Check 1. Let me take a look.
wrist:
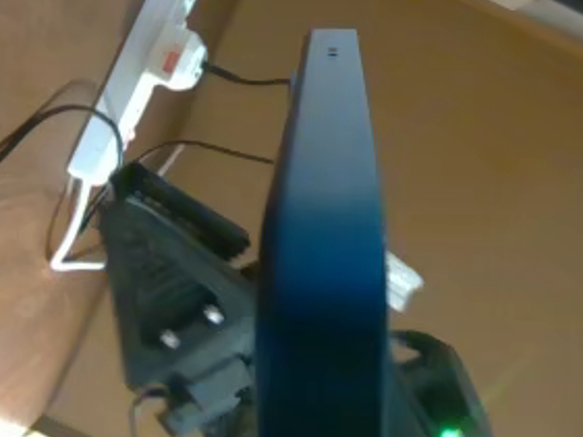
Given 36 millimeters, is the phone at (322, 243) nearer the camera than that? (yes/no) no
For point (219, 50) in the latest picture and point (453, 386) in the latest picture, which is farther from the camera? point (219, 50) in the latest picture
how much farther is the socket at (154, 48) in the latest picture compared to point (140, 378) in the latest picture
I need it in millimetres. approx. 251 millimeters
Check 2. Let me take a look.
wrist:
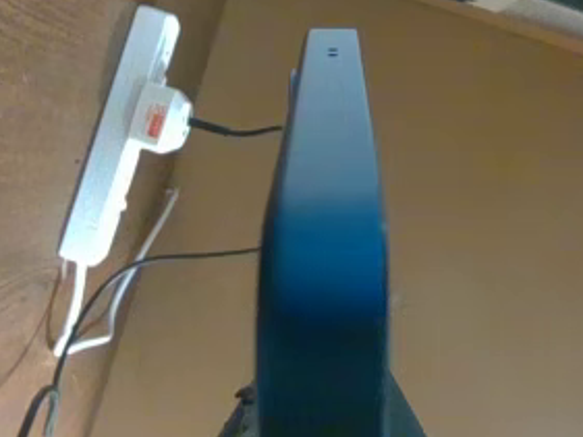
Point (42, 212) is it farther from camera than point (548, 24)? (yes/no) no
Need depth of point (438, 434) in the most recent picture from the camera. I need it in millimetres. approx. 931 millimeters
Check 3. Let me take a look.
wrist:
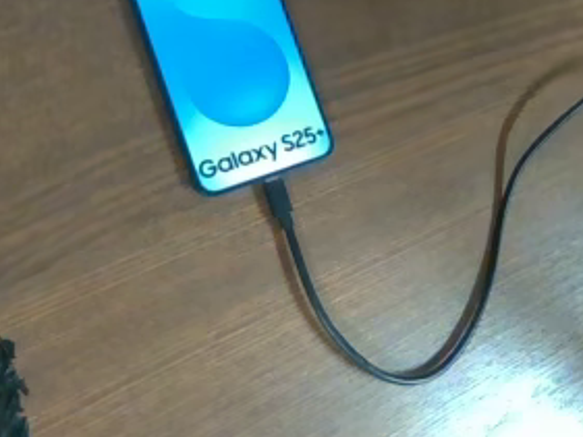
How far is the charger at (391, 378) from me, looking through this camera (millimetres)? approx. 360 millimeters
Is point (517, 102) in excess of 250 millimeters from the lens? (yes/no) yes
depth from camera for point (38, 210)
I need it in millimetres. approx. 315 millimeters
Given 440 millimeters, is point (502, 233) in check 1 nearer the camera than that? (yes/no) no
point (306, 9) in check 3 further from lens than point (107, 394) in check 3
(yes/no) yes
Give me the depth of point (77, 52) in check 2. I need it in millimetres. approx. 422 millimeters
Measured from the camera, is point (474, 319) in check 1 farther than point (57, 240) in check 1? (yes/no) yes
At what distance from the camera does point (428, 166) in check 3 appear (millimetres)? approx. 380 millimeters
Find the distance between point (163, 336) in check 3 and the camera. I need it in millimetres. approx. 327 millimeters
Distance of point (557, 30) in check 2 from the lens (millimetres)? approx. 879 millimeters
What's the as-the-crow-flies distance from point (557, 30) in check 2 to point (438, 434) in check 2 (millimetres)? approx. 575 millimeters
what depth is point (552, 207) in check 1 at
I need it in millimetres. approx. 936 millimeters
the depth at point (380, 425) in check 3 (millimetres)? approx. 356 millimeters
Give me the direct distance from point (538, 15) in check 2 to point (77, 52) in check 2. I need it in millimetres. approx. 677 millimeters
